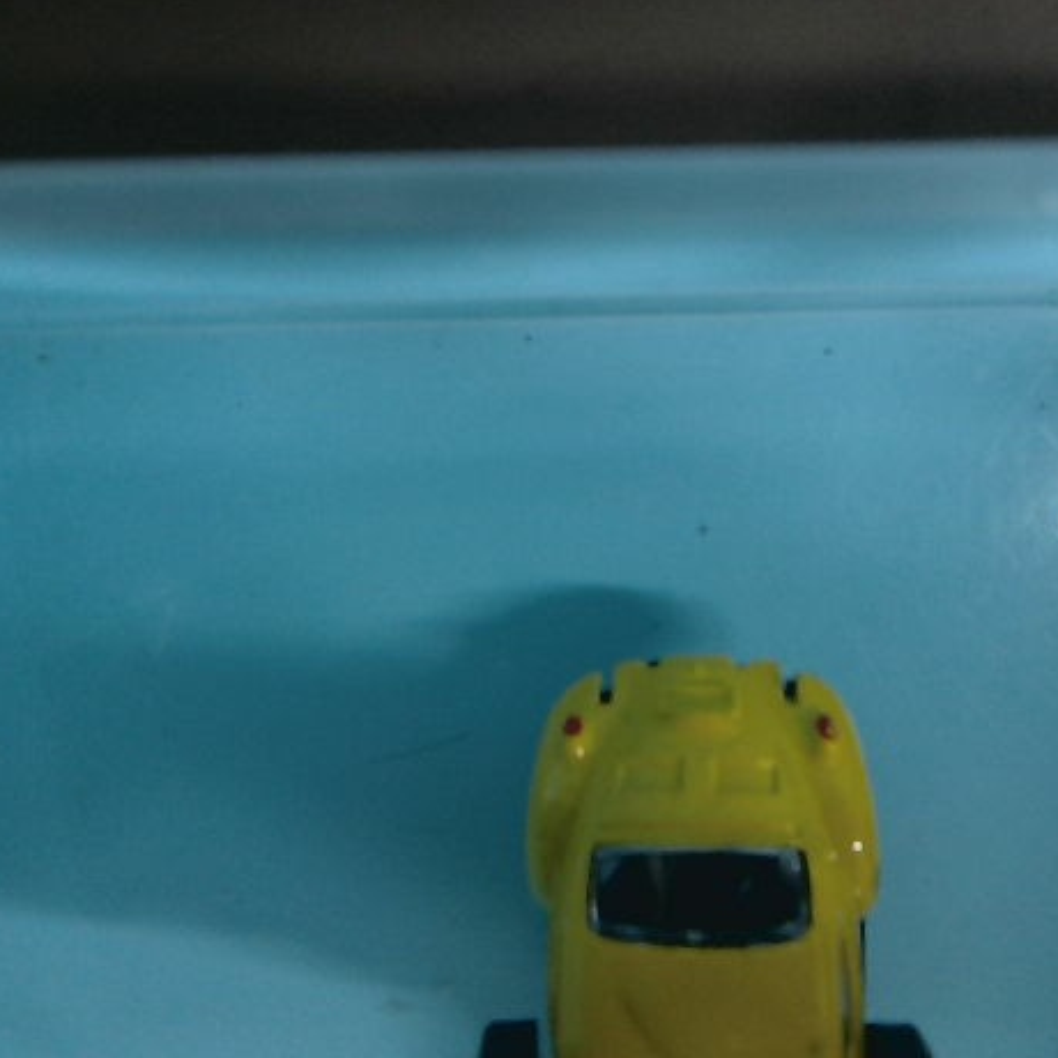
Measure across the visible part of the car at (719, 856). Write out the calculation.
Physical size ≈ 4.3 cm
Edges: (530, 856), (877, 856)
Apparent size = 877 - 530 = 347 px
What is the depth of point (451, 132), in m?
0.152
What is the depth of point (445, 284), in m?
0.157
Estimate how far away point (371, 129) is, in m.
0.152
